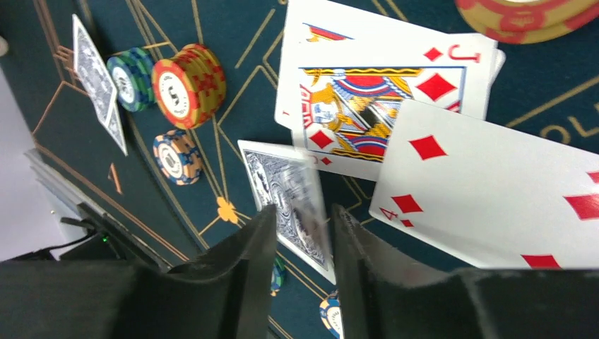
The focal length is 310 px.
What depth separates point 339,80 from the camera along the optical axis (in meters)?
0.135

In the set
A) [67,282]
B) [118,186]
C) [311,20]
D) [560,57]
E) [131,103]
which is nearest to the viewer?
[67,282]

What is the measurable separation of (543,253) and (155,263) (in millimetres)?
413

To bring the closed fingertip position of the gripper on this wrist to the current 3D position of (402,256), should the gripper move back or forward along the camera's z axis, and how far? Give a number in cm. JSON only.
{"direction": "back", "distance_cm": 5.9}

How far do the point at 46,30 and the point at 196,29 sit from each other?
0.234 m

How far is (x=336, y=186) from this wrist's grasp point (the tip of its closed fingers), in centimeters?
3.0

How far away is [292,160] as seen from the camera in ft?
0.513

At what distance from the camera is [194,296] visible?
2.50 inches

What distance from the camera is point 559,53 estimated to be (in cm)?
9.0

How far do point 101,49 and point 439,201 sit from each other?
0.273 m

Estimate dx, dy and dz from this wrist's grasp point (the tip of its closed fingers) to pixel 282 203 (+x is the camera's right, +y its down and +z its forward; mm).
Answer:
(-11, -9, 30)

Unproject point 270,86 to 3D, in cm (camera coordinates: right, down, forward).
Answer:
(-1.8, -4.5, 16.0)

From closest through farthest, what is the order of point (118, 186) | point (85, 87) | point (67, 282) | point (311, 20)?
point (67, 282)
point (311, 20)
point (85, 87)
point (118, 186)

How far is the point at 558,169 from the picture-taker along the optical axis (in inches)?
4.03

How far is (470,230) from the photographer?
0.129 metres

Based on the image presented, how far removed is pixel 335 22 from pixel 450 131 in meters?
0.063

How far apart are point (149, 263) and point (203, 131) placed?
27.5cm

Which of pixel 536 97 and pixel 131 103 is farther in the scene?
pixel 131 103

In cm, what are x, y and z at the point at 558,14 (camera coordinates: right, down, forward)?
(6.3, -4.0, 7.6)

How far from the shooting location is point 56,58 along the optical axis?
1.022ft

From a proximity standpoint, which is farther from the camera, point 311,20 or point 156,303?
point 311,20

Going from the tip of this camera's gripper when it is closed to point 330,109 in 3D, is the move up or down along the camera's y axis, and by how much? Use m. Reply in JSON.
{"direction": "up", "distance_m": 0.056}

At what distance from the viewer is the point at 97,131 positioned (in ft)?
1.082

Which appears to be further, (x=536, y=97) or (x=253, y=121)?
(x=253, y=121)

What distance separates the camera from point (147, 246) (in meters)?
0.396

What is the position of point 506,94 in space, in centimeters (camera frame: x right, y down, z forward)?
(6.7, -2.7, 10.2)

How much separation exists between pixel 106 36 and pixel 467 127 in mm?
258
